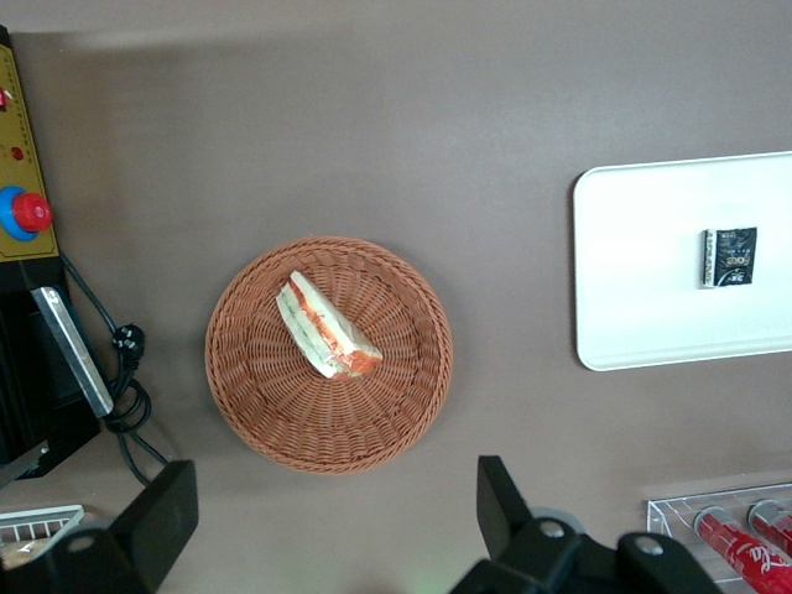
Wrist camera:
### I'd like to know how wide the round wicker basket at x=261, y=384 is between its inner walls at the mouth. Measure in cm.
approx. 27.5cm

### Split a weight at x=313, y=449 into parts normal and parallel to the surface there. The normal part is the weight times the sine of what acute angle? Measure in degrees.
approx. 38°

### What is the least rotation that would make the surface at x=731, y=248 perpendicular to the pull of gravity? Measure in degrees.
approx. 6°

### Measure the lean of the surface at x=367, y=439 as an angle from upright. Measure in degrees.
approx. 41°

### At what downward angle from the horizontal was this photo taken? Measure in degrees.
approx. 81°

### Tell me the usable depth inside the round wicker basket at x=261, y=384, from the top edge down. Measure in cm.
approx. 4.6cm

